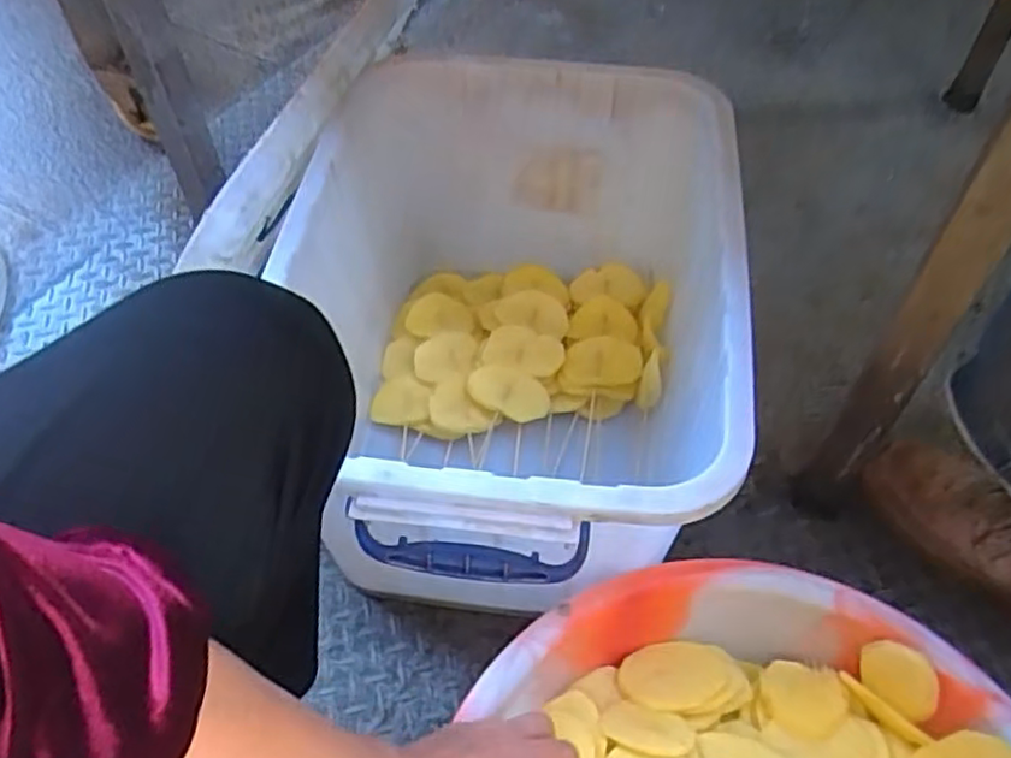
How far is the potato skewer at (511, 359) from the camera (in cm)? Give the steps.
Endpoints: (540, 266), (519, 435)
True size ≈ 16.6 cm
Size in pixels = sqrt((540 - 519)^2 + (435 - 266)^2) = 170 px
Focal length ≈ 810 px
Distance from the camera = focal length * true size / size in pixels = 810 * 16.6 / 170 = 79.1 cm
